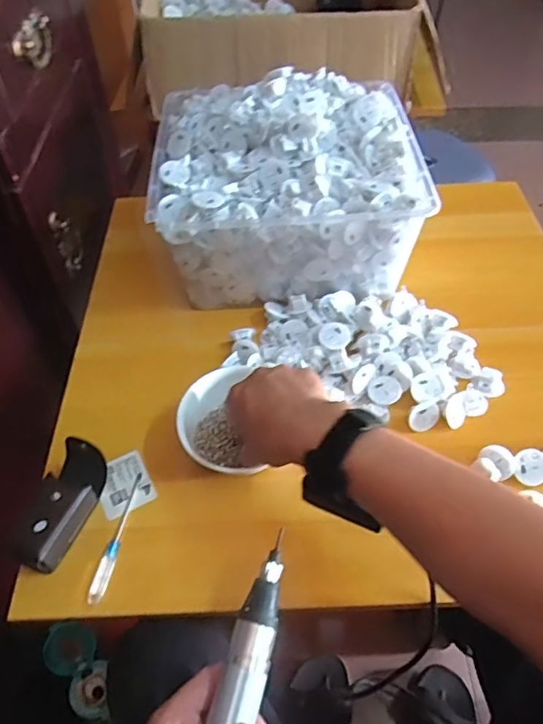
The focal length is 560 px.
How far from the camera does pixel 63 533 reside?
0.484m

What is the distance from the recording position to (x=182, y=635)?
0.451 m

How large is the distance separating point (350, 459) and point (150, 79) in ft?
2.324

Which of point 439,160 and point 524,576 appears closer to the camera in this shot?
point 524,576

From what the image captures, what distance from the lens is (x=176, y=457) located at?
0.552 metres

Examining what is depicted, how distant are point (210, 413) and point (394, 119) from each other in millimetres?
399

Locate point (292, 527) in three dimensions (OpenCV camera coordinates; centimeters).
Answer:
(1.9, 15.5, 52.3)

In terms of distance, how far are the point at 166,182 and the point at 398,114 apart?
28.5 centimetres

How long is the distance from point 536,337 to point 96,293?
0.529m

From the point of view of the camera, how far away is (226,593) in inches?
18.16

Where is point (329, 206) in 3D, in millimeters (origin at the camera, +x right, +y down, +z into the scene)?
(61, -165, 590)

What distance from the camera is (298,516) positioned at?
1.724ft

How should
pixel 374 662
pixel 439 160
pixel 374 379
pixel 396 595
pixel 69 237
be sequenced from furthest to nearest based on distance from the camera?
pixel 439 160
pixel 374 662
pixel 69 237
pixel 374 379
pixel 396 595

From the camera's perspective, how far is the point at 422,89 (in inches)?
38.76

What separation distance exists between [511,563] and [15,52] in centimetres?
60.0

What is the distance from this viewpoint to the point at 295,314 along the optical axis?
0.645 meters

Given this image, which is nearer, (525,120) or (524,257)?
(524,257)

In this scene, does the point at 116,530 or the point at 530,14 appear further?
the point at 530,14

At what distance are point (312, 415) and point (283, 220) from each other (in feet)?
0.790

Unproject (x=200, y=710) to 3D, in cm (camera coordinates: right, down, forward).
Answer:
(-5.0, 24.4, 39.1)

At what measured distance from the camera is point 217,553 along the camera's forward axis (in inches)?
19.51

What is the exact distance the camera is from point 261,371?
18.92 inches

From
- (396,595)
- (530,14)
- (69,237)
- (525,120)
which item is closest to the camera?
(396,595)
